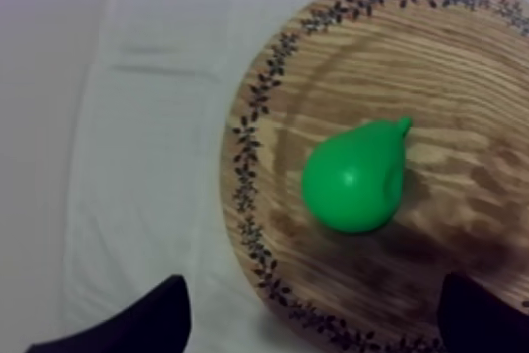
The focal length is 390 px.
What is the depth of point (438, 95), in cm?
28.7
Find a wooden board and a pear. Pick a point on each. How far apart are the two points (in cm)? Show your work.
Wooden board: at (466, 64), depth ≈ 27.7 cm
Pear: at (354, 166), depth ≈ 25.7 cm
Offset in the image plane ≈ 12.7 cm
Depth offset = 27.7 - 25.7 = 2.0 cm
Total distance = √(offset in the image plane² + depth offset²) = √(12.7² + 2.0²) = 12.9 cm
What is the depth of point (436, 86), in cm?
28.7
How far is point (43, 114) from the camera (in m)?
0.36
